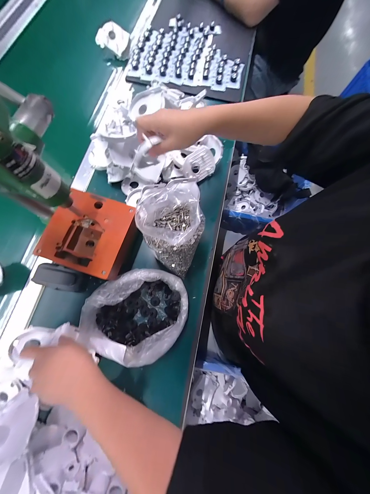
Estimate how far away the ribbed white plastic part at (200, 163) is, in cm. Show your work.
Endpoints: (182, 173), (213, 155)
Real span: about 8.9 cm
Apparent span = sqrt((213 - 182)^2 + (173 - 155)^2) = 36 px
Focal length: about 160 px
Depth = focal length * real span / apparent span = 160 * 8.9 / 36 = 39.6 cm
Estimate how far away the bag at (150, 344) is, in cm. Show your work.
Endpoints: (79, 318), (187, 318)
Real span: about 21.5 cm
Apparent span = 187 - 79 = 108 px
Depth = focal length * real span / apparent span = 160 * 21.5 / 108 = 31.9 cm
